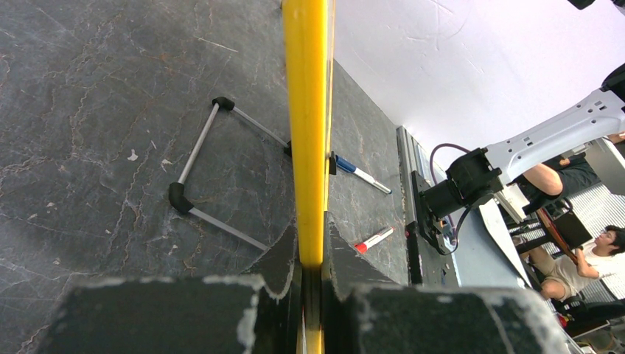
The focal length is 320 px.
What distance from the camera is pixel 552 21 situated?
0.684 metres

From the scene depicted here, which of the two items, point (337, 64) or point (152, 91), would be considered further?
point (337, 64)

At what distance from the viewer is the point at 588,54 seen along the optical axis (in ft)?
2.346

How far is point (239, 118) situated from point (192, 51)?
0.093 metres

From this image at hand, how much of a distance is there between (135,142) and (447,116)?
0.783m

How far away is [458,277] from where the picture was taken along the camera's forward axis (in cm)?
57.4

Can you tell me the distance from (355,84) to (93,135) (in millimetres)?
643

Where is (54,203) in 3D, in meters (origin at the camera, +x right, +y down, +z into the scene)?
(-0.152, 0.014, 0.183)

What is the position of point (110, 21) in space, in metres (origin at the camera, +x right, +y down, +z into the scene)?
(-0.191, -0.145, 0.292)

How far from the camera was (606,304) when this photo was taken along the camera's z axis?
2345mm

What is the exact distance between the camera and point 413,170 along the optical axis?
0.724 m

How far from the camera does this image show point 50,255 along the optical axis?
0.554ft

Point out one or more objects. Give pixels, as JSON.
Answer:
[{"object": "wire stand", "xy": [179, 199]}]

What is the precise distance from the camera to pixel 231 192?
28.8cm

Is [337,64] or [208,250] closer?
[208,250]

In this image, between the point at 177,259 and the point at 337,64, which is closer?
the point at 177,259

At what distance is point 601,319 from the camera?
231.8 centimetres

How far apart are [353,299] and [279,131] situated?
38.0 centimetres
